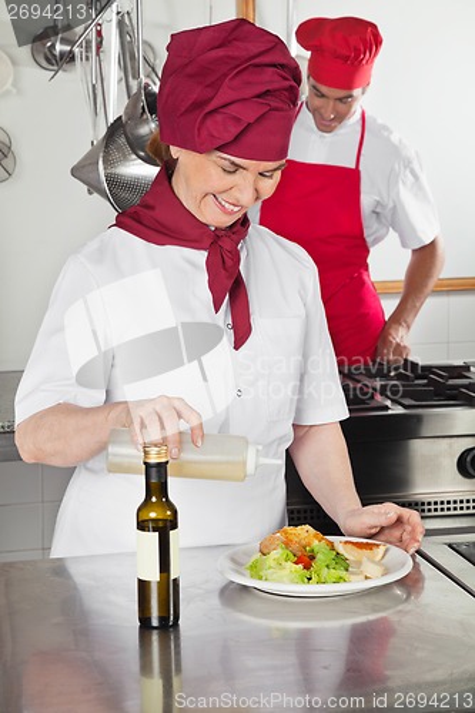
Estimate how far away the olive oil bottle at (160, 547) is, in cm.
183.3
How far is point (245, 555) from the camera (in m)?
1.966
